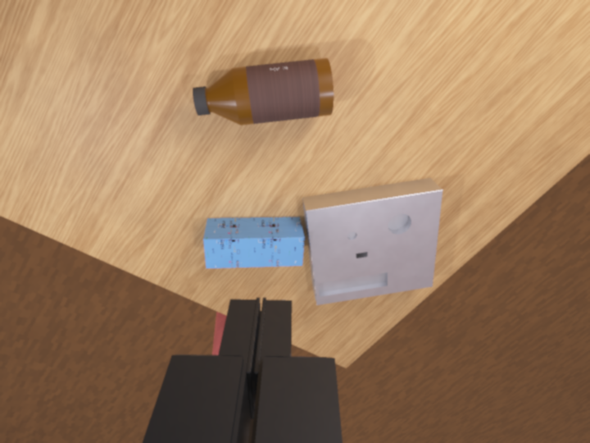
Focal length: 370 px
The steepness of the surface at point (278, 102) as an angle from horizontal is 7°.
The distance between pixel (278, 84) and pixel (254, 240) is 0.196 m.
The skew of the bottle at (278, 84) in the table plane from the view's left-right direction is 5°.
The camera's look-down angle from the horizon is 59°.
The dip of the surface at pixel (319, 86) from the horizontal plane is 15°.
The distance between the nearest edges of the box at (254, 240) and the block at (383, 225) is 0.007 m.
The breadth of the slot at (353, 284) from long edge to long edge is 0.027 m.
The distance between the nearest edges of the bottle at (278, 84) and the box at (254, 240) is 0.142 m.
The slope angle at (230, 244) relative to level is 0°.
